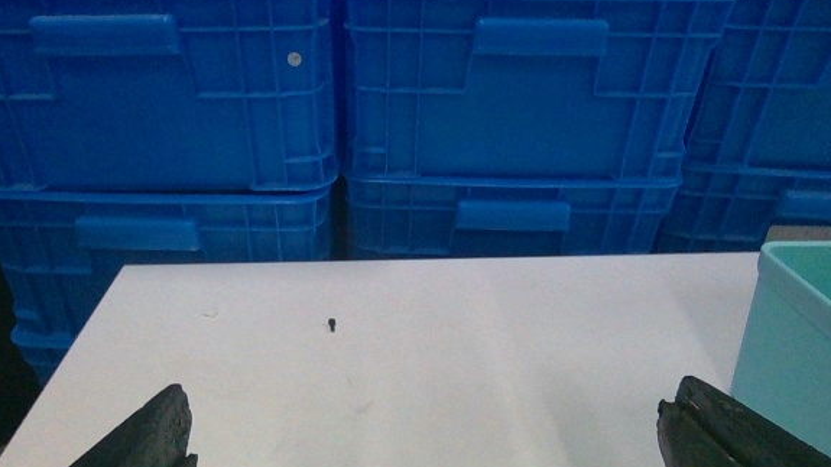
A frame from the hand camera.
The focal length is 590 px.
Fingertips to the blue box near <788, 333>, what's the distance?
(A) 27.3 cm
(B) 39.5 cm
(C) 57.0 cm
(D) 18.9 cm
A
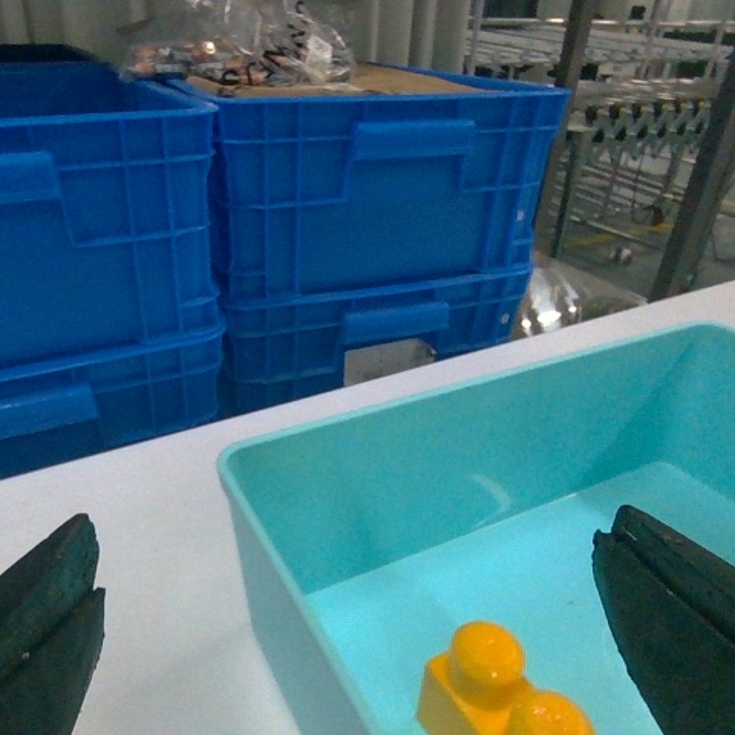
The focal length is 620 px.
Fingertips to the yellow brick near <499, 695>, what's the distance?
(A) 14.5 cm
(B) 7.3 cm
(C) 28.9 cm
A
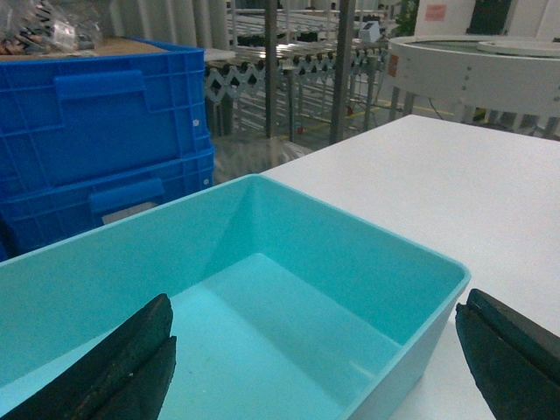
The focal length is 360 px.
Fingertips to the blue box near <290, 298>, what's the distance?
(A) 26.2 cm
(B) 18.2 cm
A
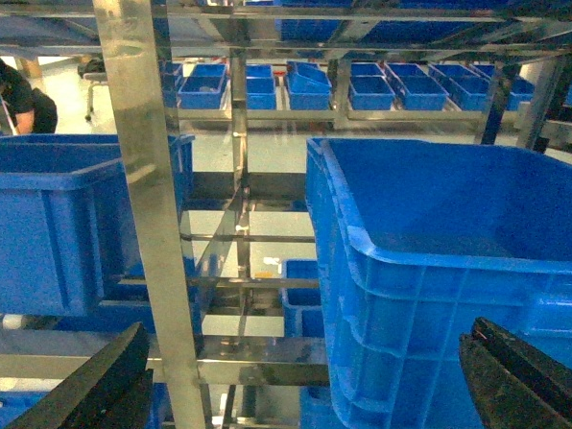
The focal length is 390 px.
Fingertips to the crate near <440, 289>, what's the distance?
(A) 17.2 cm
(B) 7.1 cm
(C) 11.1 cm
A
